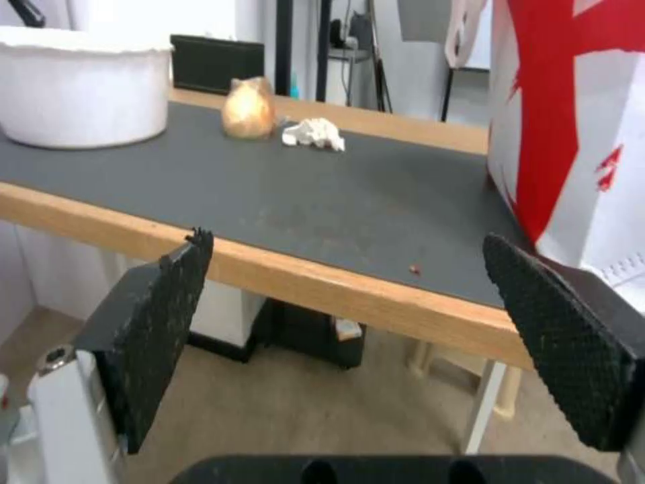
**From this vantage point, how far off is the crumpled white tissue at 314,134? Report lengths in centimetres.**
Somewhere near 50 centimetres.

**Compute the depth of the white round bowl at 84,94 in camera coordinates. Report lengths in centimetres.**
Its depth is about 38 centimetres.

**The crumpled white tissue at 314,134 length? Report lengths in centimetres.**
About 9 centimetres.

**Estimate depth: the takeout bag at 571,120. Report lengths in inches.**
Around 9 inches.

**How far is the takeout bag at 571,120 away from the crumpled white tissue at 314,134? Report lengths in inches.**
Around 13 inches, point to point.

